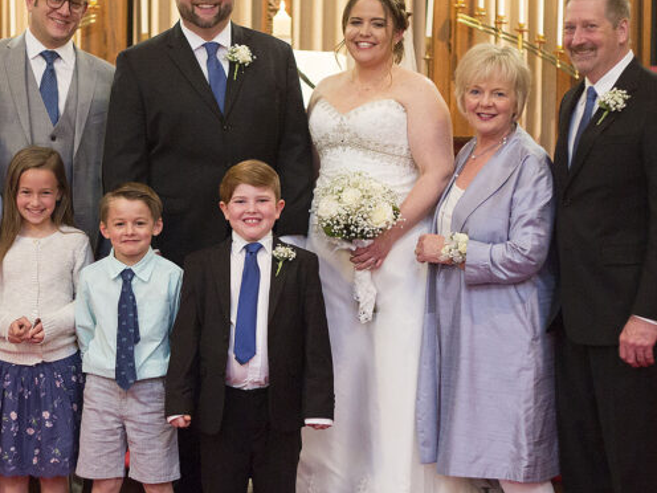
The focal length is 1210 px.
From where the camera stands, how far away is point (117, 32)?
23.0 feet

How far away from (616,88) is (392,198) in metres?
0.65

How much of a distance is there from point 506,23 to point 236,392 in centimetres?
444

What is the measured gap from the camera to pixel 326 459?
11.7 feet

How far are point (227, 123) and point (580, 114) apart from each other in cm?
99

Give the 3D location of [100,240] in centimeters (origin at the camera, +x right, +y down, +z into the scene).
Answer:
(-70, -2, 370)

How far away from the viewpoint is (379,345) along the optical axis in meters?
3.55

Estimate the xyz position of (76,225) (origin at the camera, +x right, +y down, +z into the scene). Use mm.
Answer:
(-770, -63, 3664)

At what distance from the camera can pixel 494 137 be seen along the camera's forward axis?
3498 millimetres

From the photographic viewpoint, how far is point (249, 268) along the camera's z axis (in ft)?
10.9

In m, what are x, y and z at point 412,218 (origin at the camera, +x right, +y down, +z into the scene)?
(0.24, -0.08, 3.52)

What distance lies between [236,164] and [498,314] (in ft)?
2.77

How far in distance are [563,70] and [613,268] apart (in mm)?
4050

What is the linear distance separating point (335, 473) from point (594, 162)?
1.16m

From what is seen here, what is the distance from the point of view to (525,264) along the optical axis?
335 centimetres

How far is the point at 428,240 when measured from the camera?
11.3 ft

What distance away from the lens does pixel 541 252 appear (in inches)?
133

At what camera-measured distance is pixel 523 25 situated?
716cm
